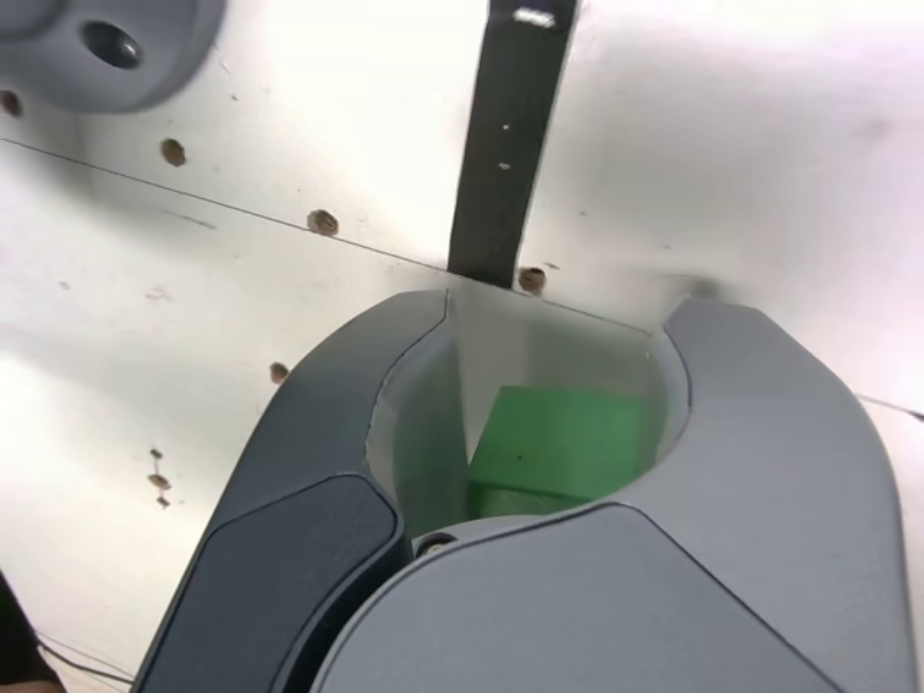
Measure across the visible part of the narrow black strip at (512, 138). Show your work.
Real size ≈ 1.9 cm
Opposite edges: (468, 130), (542, 144)
Size in the image = √((542 − 468)² + (144 − 130)²) = 75 px
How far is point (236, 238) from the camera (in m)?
0.181
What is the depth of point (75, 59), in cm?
14.2
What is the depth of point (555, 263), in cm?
15.6
